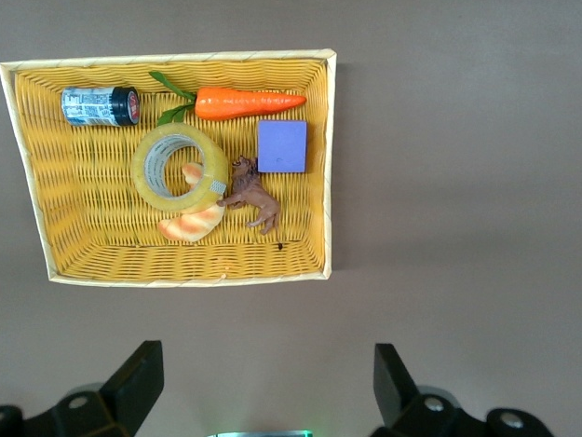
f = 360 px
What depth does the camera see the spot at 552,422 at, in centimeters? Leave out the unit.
64.9

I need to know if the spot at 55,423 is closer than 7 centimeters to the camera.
No

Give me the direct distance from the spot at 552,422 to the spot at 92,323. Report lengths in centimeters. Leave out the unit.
83.1

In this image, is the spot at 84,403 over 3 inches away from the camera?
Yes

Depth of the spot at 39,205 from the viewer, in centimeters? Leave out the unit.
46.8

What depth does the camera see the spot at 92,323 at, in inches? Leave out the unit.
23.0

